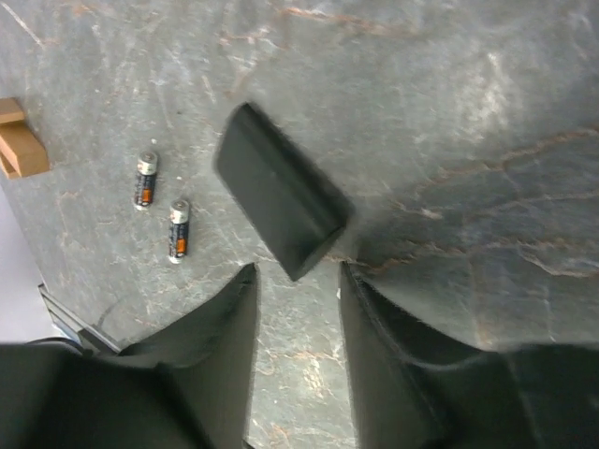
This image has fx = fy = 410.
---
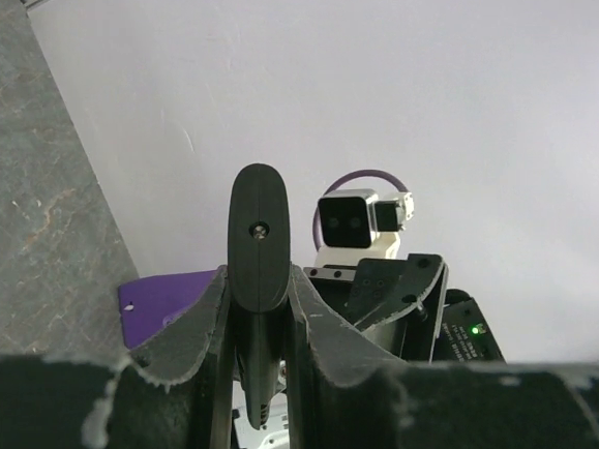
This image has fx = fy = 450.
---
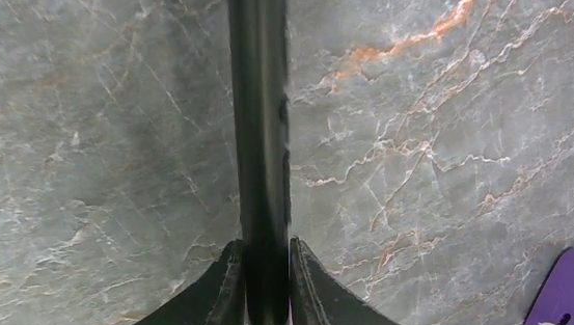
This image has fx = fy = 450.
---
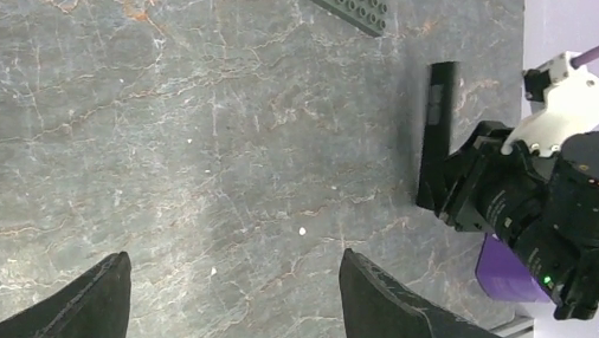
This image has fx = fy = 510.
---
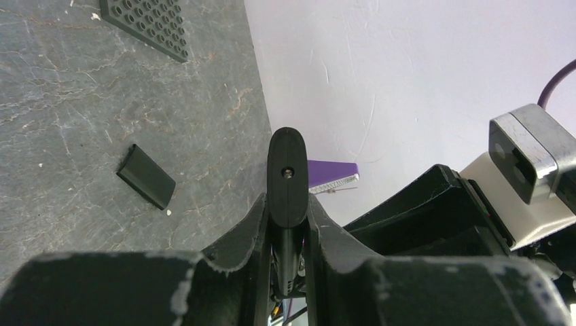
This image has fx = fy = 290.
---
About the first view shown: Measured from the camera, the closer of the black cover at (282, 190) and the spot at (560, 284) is the spot at (560, 284).
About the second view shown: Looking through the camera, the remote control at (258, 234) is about 0.104 m away.
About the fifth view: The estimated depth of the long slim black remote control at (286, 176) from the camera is 0.103 m.
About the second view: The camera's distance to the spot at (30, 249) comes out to 0.531 m.
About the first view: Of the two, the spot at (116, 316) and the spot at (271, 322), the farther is the spot at (116, 316).
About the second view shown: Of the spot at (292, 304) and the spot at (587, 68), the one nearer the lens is the spot at (292, 304).
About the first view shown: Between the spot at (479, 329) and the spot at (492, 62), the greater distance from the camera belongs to the spot at (479, 329).
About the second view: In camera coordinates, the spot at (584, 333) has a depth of 0.825 m.
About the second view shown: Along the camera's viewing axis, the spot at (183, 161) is 0.818 m out.
